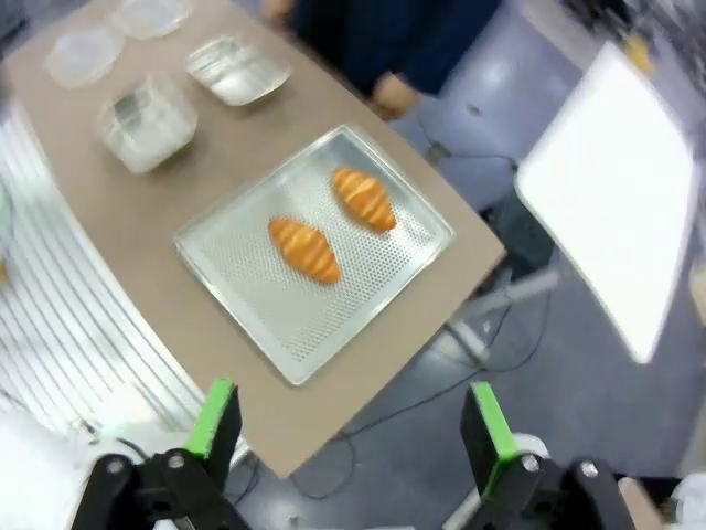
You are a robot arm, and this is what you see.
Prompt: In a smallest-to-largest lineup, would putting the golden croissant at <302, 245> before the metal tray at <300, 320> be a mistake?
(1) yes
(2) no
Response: 2

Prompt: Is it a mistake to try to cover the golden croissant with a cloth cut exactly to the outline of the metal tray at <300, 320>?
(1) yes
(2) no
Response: 2

